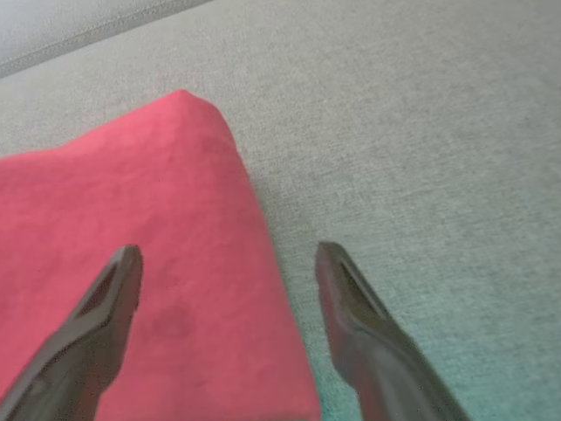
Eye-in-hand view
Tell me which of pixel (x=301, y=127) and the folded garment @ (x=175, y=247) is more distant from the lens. pixel (x=301, y=127)
